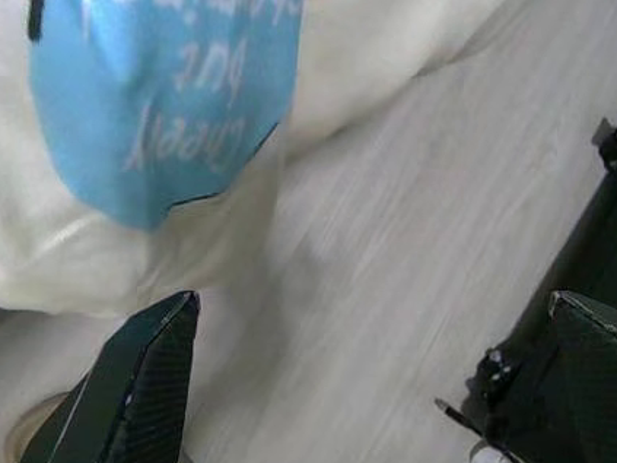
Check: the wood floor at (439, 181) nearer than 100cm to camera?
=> yes
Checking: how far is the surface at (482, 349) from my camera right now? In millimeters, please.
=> 692mm
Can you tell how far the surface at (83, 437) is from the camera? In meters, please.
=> 0.072m
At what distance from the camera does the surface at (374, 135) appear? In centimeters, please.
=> 61.1cm
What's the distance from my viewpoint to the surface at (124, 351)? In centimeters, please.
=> 8.7cm
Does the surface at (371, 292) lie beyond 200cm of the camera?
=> no
